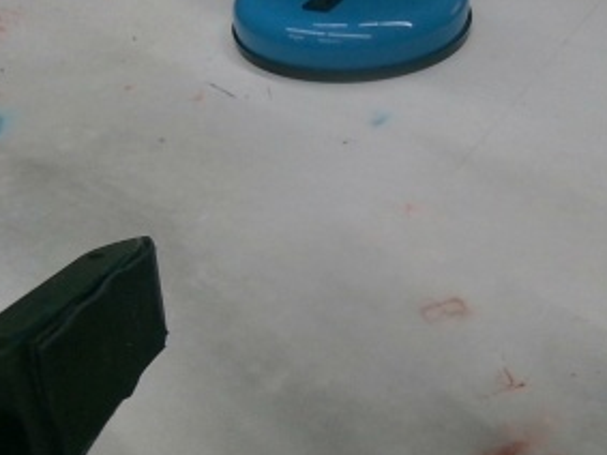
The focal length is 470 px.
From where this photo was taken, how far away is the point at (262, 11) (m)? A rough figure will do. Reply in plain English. From where the picture was taken, the point at (262, 11) is about 0.26 meters away.
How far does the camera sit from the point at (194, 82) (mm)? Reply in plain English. The distance from the camera to the point at (194, 82) is 258 millimeters.
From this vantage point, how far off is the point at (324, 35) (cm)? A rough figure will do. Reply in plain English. Measured from the camera, the point at (324, 35) is 23 centimeters away.
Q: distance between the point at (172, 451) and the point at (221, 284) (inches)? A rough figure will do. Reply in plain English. Measured point to point, the point at (172, 451) and the point at (221, 284) are 2 inches apart.
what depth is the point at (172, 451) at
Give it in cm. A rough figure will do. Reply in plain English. The point at (172, 451) has a depth from the camera of 12 centimeters.
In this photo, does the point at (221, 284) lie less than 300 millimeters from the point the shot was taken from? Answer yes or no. Yes
